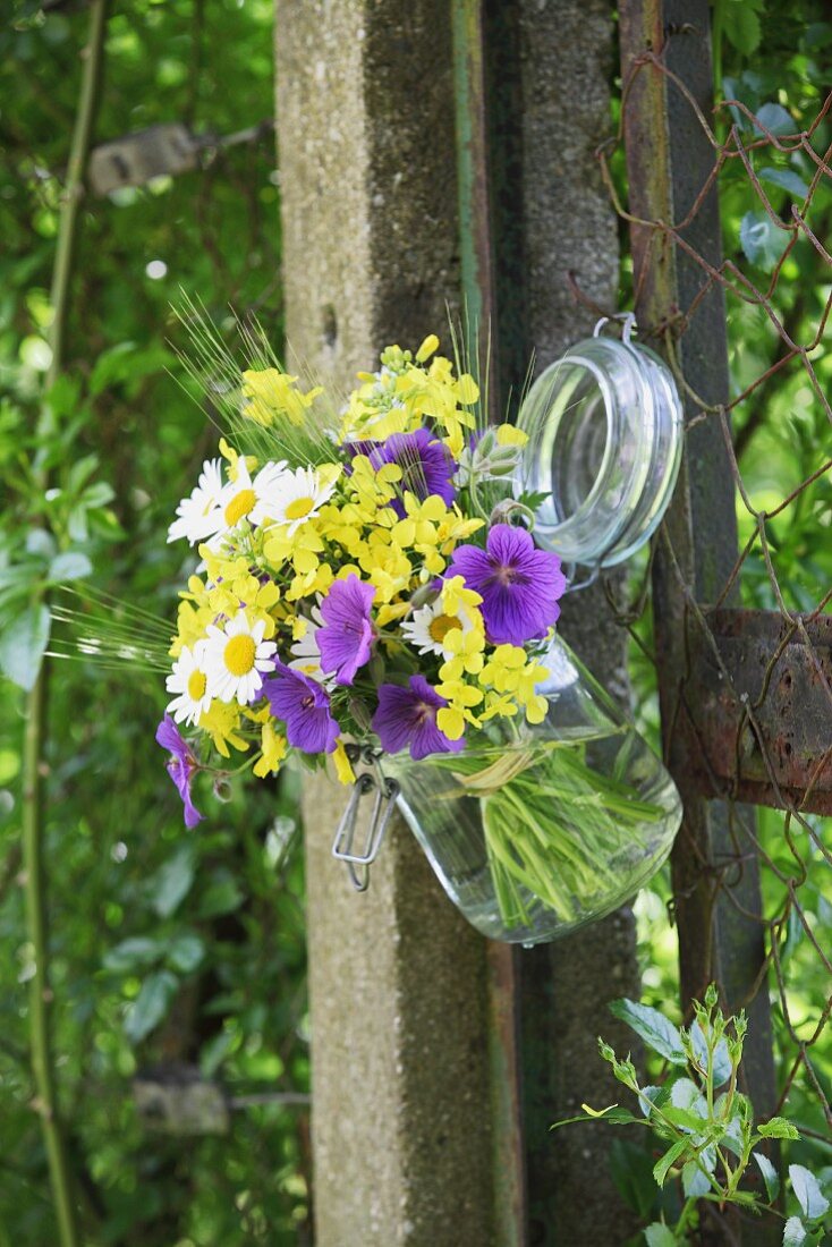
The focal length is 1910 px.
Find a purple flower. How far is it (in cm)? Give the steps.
Position in the image: (511, 584)
Edges: (487, 534), (542, 635)
Size in the image = √((542 − 487)² + (635 − 534)²) = 115 px
Real size ≈ 4.6 cm
Depth = focal length × real size / size in the image = 1910 × 4.6 / 115 = 76.4 cm
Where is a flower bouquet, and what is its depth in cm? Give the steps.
Position in the image: (407, 636)
Edges: (197, 337), (596, 915)
Size in the image = √((596 − 197)² + (915 − 337)²) = 702 px
Real size ≈ 29.4 cm
Depth = focal length × real size / size in the image = 1910 × 29.4 / 702 = 80.0 cm
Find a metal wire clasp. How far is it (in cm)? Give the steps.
Position in the image: (374, 820)
Edges: (356, 890), (373, 749)
Size in the image = √((373 − 356)² + (890 − 749)²) = 142 px
Real size ≈ 6.5 cm
Depth = focal length × real size / size in the image = 1910 × 6.5 / 142 = 87.4 cm
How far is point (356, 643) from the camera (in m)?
0.76
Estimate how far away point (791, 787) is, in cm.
86.0
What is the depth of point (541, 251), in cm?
101.4
